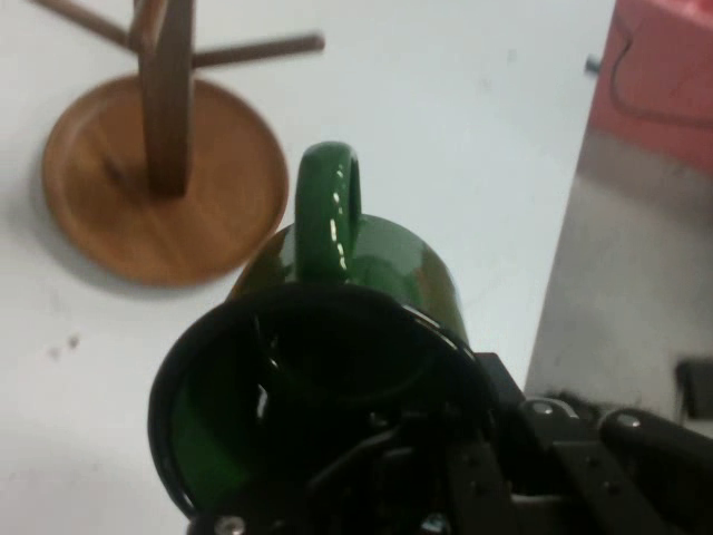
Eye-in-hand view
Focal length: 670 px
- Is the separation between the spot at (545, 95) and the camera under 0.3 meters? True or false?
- False
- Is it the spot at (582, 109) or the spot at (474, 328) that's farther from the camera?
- Seen from the camera, of the spot at (582, 109) and the spot at (474, 328) the further one is the spot at (582, 109).
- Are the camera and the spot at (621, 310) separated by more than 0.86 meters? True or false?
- True
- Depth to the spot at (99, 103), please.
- Seen from the camera, the spot at (99, 103) lies at a depth of 0.442 meters.
